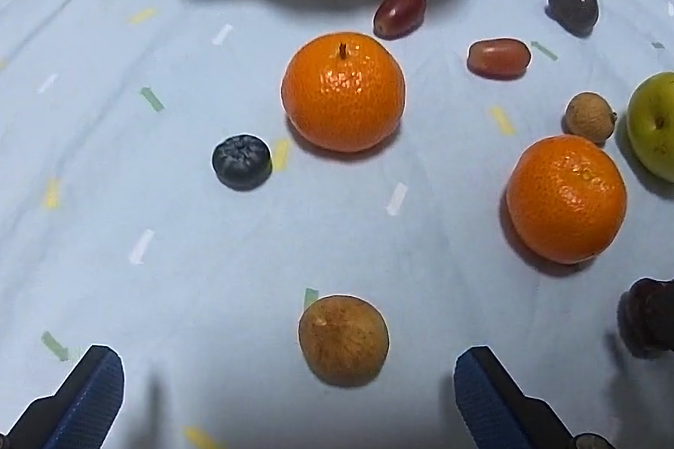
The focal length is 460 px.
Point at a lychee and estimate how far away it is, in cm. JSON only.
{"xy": [591, 117], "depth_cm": 16.1}
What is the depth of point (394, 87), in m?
0.161
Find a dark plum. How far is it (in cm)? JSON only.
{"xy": [572, 7], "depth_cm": 19.2}
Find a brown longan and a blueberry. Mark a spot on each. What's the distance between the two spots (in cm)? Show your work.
Brown longan: at (343, 340), depth ≈ 12.8 cm
Blueberry: at (242, 160), depth ≈ 17.0 cm
Gap in the image plane ≈ 6.5 cm
Depth gap = 17.0 − 12.8 = 4.2 cm
Straight-line distance = √(gap in the image plane² + depth gap²) = √(6.5² + 4.2²) = 7.7 cm
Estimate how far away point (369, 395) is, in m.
0.140
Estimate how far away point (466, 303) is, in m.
0.150
